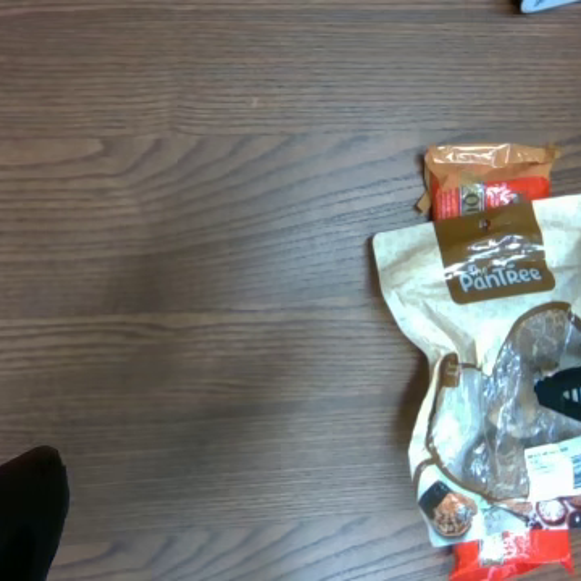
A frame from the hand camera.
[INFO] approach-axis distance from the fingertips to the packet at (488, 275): 260 millimeters
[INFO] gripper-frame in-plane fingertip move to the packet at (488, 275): 105 millimeters to the right, 76 millimeters down
